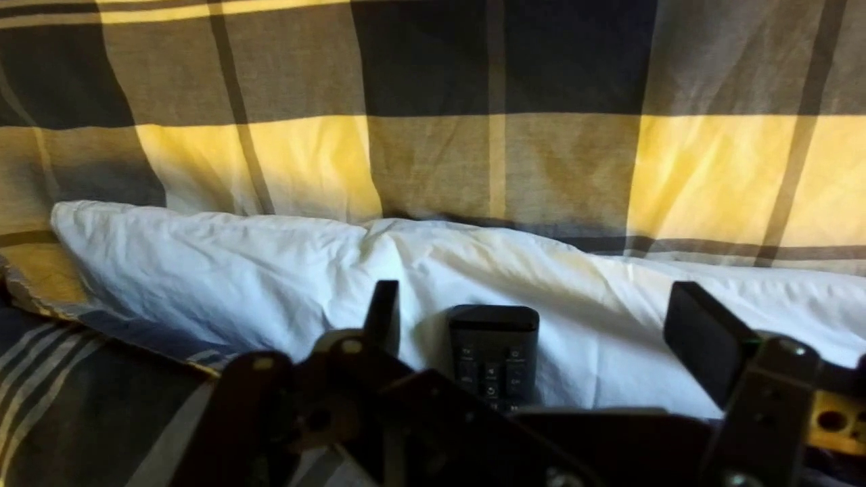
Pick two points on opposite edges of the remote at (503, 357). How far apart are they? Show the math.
Real size ≈ 4.6 cm
Endpoints: (451, 356), (535, 359)
Size in pixels = √((535 − 451)² + (359 − 356)²) = 84 px
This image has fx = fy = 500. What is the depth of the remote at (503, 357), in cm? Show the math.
Distance from the camera = focal length × real size ÷ size in pixels = 500 × 4.6 ÷ 84 = 27.4 cm
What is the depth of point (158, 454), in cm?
20.4
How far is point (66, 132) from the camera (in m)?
0.327
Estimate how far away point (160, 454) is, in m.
0.204
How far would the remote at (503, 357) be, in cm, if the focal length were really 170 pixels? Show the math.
Distance from the camera = focal length × real size ÷ size in pixels = 170 × 4.6 ÷ 84 = 9.3 cm
